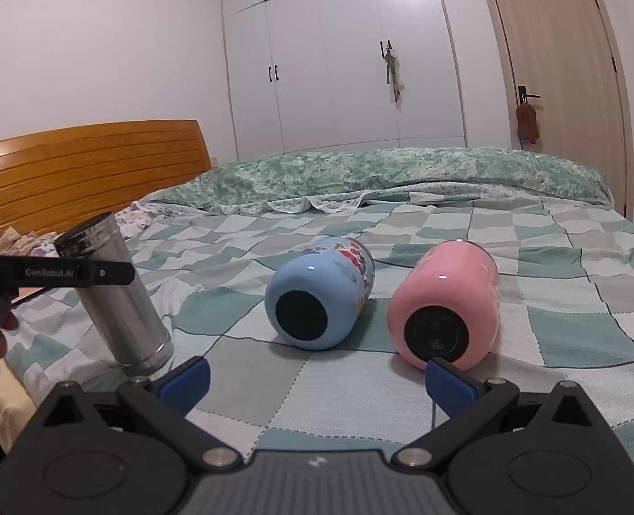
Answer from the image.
camera depth of pixel x=353, y=262: 30.2 centimetres
distance from camera to pixel x=439, y=320: 20.8 centimetres
range pixel x=538, y=248 to pixel x=188, y=341: 47.2 centimetres
camera-to-pixel x=177, y=145 distance: 193.7 centimetres
